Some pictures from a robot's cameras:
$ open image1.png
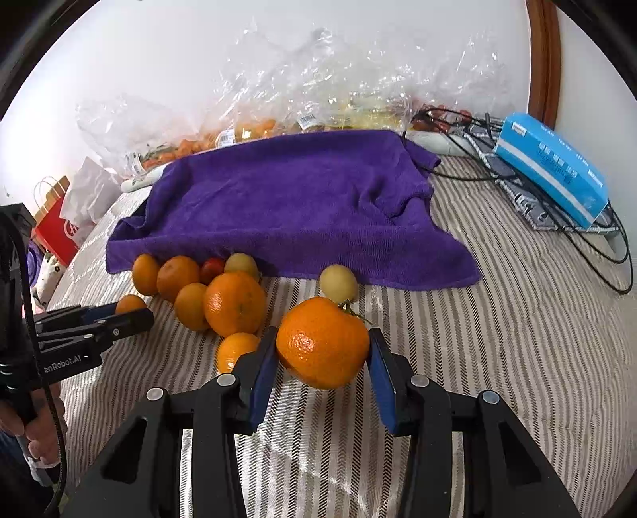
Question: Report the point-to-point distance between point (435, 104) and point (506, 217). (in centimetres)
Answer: approx. 22.0 cm

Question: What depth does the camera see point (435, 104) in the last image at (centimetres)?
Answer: approx. 28.5 cm

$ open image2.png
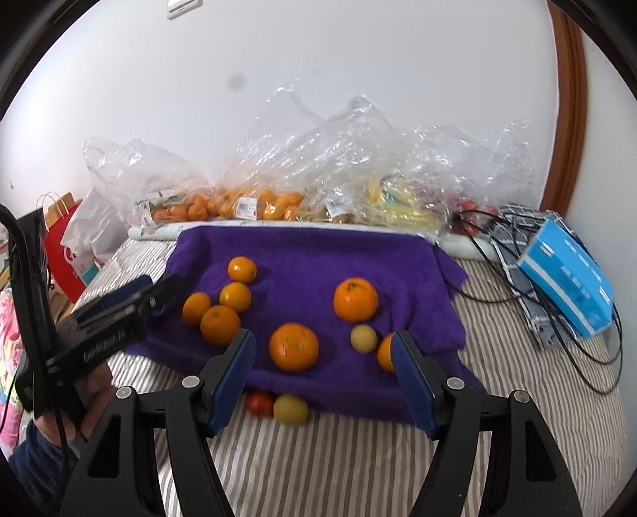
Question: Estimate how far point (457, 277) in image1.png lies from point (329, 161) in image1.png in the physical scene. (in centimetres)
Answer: approx. 21.5 cm

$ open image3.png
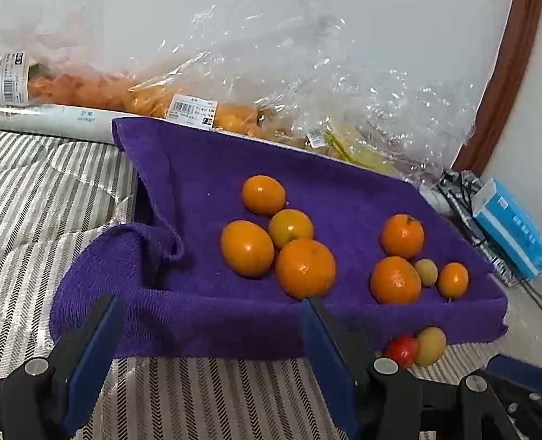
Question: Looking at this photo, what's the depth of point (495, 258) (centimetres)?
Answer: approx. 40.1 cm

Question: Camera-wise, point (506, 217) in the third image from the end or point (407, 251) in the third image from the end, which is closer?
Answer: point (407, 251) in the third image from the end

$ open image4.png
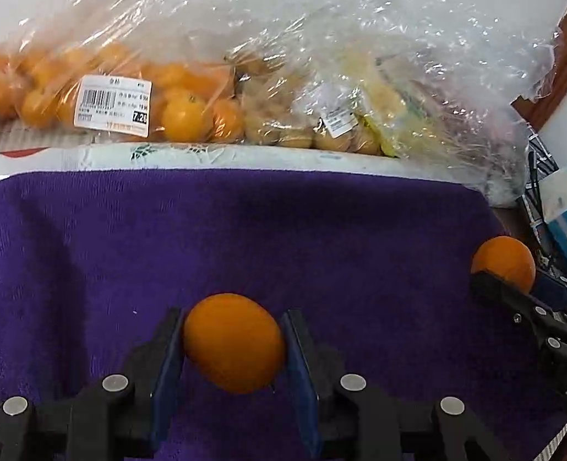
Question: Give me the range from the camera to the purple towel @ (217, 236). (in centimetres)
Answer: approx. 17.9 cm

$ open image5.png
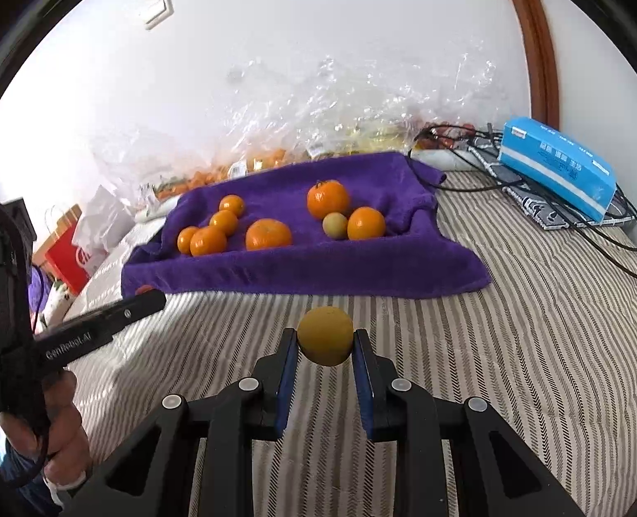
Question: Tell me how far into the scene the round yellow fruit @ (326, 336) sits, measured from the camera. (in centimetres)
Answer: approx. 10.5 cm

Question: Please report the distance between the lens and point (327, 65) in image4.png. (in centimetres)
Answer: approx. 22.9 cm

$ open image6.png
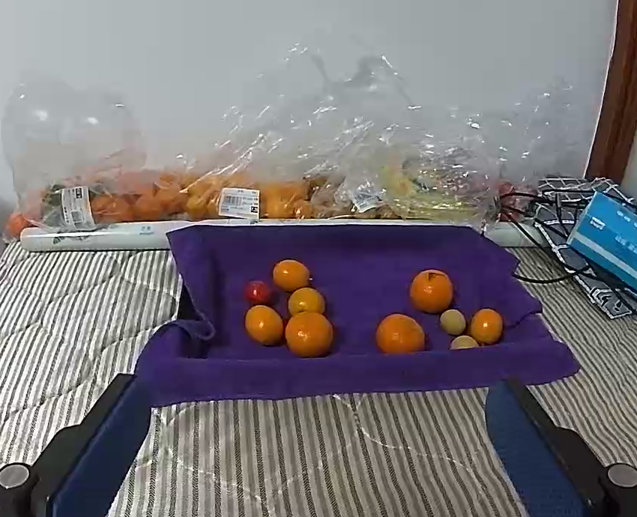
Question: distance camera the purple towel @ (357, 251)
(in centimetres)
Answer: approx. 53.0 cm

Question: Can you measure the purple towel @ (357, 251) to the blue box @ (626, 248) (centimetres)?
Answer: approx. 33.9 cm

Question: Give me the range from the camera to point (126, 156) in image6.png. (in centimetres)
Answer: approx. 51.9 cm

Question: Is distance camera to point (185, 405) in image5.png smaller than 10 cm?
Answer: yes

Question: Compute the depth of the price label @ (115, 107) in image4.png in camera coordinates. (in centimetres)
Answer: approx. 18.6 cm

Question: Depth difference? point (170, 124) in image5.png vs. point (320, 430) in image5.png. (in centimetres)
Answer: approx. 36.9 cm

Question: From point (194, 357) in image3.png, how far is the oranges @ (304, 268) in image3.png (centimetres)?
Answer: approx. 8.5 cm

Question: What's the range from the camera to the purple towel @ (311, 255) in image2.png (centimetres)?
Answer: approx. 32.4 cm

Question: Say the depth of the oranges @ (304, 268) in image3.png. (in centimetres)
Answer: approx. 20.5 cm

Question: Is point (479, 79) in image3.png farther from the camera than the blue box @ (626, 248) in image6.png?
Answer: yes

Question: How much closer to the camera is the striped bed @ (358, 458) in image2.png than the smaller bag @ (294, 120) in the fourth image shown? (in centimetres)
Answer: 7.9 cm

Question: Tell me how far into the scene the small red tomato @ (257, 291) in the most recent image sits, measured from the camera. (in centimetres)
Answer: approx. 44.3 cm

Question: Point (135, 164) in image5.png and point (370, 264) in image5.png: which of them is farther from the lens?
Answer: point (135, 164) in image5.png

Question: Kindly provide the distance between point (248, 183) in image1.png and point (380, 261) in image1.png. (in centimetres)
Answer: approx. 21.1 cm

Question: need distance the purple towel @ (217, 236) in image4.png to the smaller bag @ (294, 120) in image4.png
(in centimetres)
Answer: approx. 10.2 cm

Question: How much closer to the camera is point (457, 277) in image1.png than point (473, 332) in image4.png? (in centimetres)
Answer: 4.8 cm

